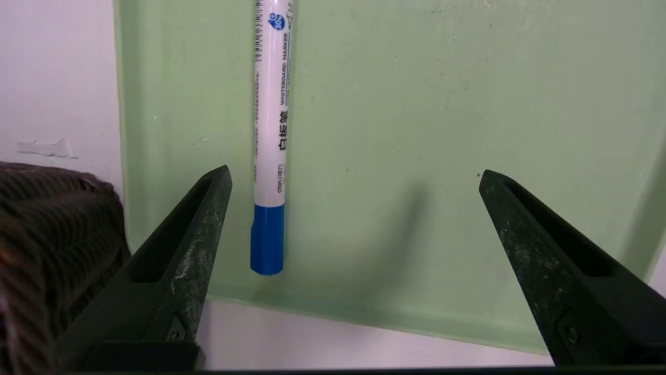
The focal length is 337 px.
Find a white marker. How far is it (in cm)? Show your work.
Position in the image: (271, 103)
Opposite edges: (254, 136), (287, 138)
Size in pixels = √((287 − 254)² + (138 − 136)²) = 33 px
Physical size ≈ 1.5 cm
Depth = focal length × physical size ÷ size in pixels = 337 × 1.5 ÷ 33 = 15.3 cm
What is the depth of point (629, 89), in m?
0.15
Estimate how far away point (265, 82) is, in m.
0.15
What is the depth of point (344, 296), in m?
0.19
